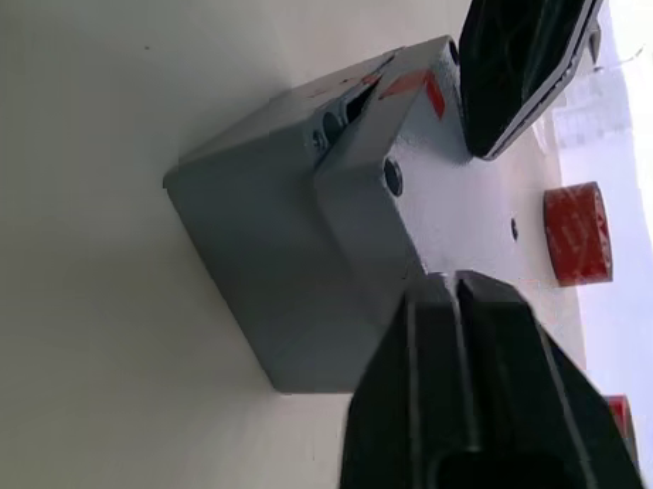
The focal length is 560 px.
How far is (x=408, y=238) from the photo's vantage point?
0.101m

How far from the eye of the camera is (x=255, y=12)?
175 mm

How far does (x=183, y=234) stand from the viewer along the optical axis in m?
0.133

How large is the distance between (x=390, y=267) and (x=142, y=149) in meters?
0.062

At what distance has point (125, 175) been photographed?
0.401 feet

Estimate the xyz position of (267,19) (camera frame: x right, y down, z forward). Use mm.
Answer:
(-19, -71, 180)

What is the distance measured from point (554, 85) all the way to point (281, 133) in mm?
73

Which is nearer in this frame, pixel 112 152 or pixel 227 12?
pixel 112 152

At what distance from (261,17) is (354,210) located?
0.102m

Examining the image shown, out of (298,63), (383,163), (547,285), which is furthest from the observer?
(547,285)

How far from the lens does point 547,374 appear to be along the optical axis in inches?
2.53

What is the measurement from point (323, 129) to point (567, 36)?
63 mm

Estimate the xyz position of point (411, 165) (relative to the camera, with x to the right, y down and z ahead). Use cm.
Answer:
(1.7, -1.5, 10.9)

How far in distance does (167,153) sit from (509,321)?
9.2 centimetres

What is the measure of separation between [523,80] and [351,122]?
0.042 metres

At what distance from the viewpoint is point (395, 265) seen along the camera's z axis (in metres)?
0.106

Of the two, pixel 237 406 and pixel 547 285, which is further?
pixel 547 285

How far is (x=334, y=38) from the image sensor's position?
0.217 m

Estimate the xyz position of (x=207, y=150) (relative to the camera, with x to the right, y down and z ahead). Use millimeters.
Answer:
(-27, -21, 130)

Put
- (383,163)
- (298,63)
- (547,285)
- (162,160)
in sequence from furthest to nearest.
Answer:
(547,285) → (298,63) → (162,160) → (383,163)

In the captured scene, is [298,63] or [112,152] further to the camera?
[298,63]

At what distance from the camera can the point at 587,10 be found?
0.425ft

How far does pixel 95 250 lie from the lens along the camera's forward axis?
11.3cm
